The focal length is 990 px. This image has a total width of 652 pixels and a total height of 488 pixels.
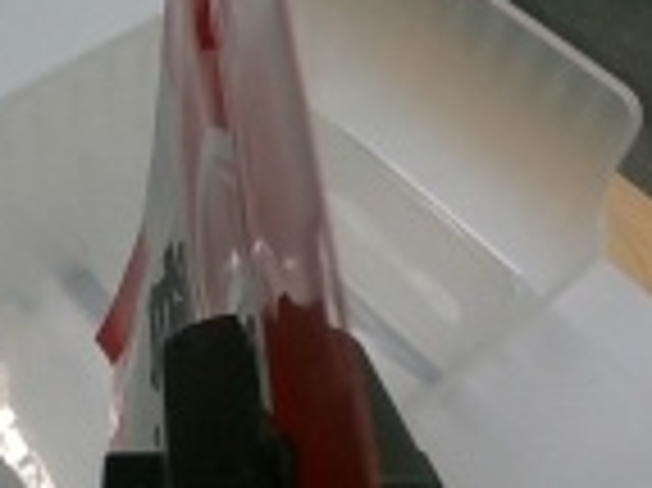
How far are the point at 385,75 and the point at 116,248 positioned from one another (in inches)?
5.05

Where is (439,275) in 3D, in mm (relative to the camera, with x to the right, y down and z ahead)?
(39, 12, 362)

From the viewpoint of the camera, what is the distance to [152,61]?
33.6 centimetres

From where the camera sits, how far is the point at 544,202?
1.258 feet

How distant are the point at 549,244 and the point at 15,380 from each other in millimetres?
201

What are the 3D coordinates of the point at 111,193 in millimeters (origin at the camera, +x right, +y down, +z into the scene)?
(-79, -19, 363)

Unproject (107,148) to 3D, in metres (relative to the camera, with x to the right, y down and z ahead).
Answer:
(-0.077, -0.034, 0.346)

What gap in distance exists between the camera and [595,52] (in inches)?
61.12

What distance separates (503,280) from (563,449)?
69 mm

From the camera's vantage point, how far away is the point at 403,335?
379mm

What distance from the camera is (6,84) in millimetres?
424

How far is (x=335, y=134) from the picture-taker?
1.202ft

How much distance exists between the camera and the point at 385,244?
0.372 meters

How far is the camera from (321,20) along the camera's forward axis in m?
0.395

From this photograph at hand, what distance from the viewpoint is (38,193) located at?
13.09 inches
